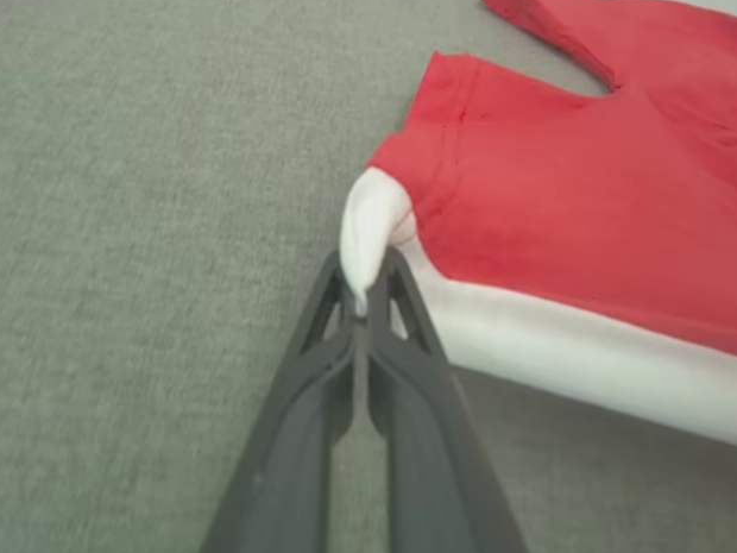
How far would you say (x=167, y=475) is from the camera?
124 millimetres

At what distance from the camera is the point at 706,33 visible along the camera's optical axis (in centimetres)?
30.3

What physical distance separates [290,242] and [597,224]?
9.9 centimetres

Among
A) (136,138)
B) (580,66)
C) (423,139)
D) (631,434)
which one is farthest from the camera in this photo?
(580,66)

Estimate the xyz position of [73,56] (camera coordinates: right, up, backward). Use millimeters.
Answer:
(-104, 77, -196)

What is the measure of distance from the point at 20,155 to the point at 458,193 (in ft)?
0.430

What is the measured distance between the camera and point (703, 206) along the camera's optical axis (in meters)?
0.210

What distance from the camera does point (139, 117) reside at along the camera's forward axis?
0.183 m

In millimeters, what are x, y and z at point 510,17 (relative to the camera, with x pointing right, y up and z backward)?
(74, 136, -298)

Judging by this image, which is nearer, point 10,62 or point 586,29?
point 10,62

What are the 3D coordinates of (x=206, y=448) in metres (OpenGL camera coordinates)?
(-0.036, -0.038, -0.129)

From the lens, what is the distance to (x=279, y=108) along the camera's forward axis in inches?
7.88

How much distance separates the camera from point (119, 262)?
150mm

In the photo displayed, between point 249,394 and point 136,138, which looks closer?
point 249,394

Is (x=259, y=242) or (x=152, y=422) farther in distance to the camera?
(x=259, y=242)

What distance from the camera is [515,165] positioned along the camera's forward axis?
201 mm

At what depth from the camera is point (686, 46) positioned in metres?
0.292

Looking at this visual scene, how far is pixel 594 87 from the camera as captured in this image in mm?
274

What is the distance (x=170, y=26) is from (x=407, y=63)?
0.097 metres

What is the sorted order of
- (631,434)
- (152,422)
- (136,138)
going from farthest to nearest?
(136,138) > (631,434) > (152,422)

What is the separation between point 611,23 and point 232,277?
0.256 meters

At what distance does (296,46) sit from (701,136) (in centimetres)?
17.4

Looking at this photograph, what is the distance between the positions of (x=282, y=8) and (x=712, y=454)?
9.08 inches
